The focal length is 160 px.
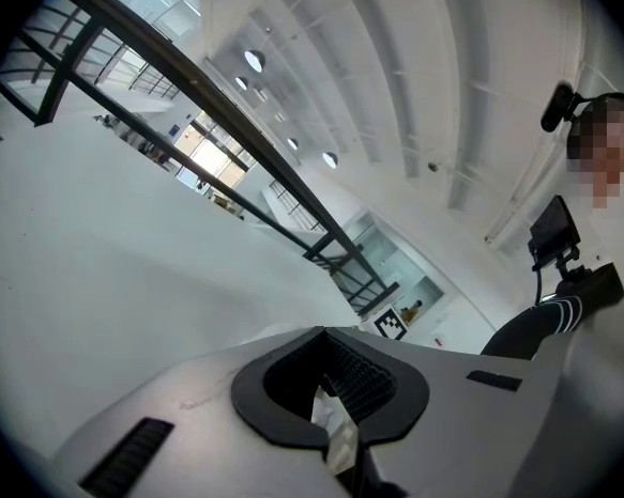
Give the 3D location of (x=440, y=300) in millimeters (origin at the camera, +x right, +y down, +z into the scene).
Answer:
(4463, 1820, 4559)

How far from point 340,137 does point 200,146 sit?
19.759 ft

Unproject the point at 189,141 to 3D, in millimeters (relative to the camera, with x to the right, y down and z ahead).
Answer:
(-5206, -4544, 5244)

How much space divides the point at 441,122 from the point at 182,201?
14.213ft

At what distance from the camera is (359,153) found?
5659 mm

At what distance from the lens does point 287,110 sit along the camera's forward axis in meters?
5.493

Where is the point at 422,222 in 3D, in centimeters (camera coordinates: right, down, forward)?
(338.3, -82.1, 434.2)

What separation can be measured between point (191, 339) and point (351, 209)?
241.65 inches

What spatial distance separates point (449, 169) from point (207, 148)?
8.768 meters

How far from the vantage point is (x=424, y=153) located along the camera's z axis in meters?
3.362

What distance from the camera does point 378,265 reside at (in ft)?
20.105

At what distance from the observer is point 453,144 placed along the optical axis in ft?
7.073

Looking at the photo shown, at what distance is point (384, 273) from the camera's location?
19.532 feet

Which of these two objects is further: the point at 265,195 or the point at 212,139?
the point at 265,195

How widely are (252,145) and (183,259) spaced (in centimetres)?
46.6

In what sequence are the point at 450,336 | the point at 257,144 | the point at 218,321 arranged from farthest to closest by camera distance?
the point at 450,336, the point at 257,144, the point at 218,321

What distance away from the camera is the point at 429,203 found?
4.269 meters

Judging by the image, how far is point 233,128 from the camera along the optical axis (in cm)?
45.3

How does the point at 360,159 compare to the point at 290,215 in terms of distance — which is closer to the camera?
the point at 360,159

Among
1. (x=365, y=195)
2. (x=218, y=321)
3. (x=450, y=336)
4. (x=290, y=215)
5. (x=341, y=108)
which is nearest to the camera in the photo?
(x=218, y=321)

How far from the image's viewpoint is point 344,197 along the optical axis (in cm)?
615.4

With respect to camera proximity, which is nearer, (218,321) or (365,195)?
(218,321)

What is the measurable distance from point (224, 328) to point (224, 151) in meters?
8.618
